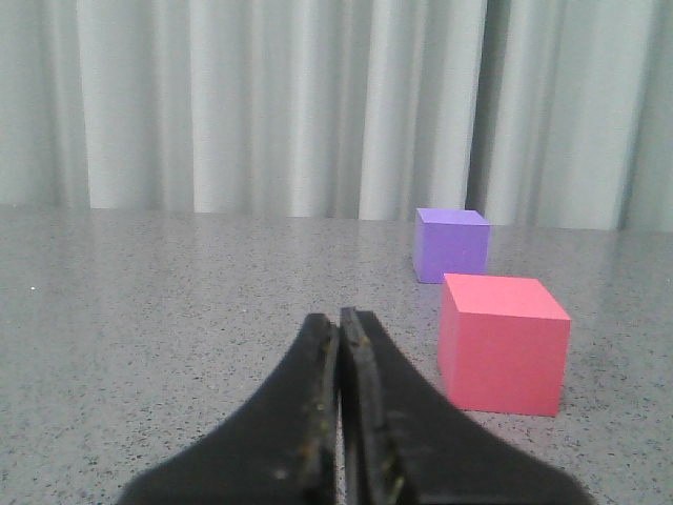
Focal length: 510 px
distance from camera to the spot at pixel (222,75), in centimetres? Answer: approximately 69.2 cm
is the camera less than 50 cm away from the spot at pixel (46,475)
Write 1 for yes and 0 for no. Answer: 1
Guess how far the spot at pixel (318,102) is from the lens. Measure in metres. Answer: approximately 0.696 m
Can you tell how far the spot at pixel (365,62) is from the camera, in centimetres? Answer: approximately 69.6 cm
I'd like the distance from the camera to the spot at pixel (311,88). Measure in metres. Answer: approximately 0.685 m
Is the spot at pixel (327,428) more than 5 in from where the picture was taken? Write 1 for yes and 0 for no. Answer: 0
